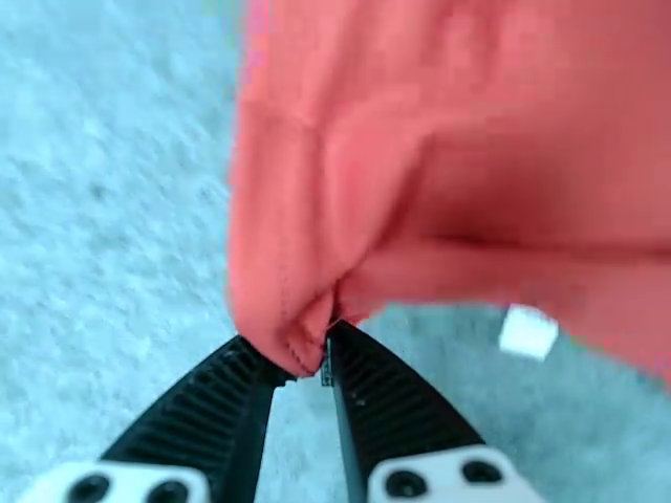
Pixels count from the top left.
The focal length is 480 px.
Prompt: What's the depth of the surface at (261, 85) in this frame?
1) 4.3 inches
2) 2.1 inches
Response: 1)

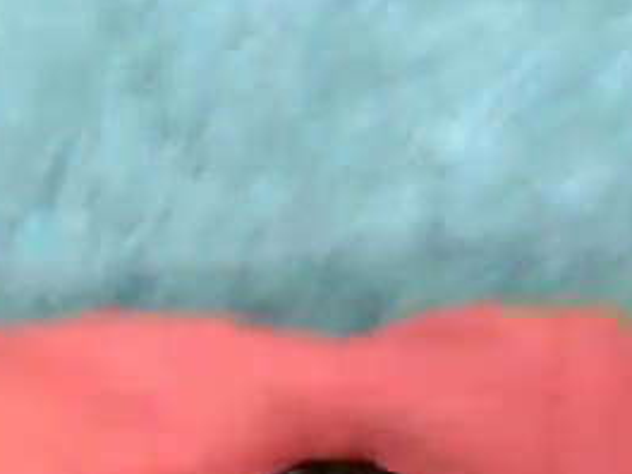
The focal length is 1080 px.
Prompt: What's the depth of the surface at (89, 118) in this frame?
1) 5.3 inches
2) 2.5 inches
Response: 1)

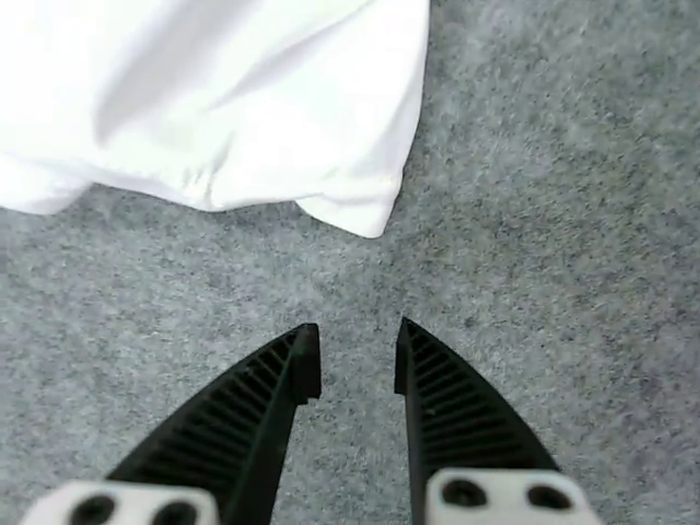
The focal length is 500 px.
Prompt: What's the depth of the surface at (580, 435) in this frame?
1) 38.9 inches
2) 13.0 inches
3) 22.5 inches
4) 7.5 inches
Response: 4)

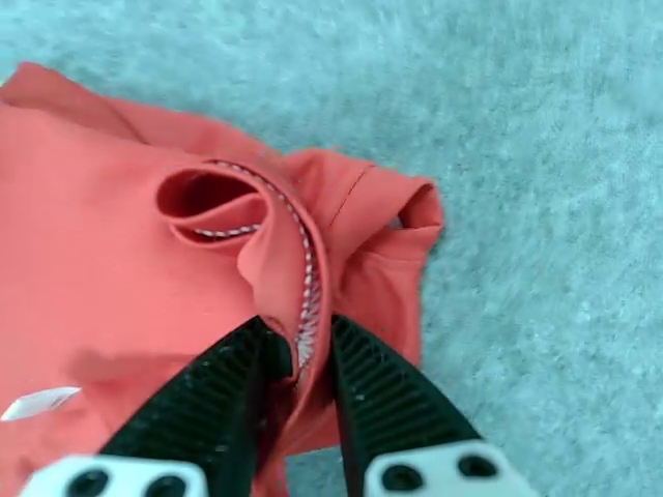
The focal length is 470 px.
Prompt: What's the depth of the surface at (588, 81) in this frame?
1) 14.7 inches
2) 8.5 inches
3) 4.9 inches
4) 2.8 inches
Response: 2)

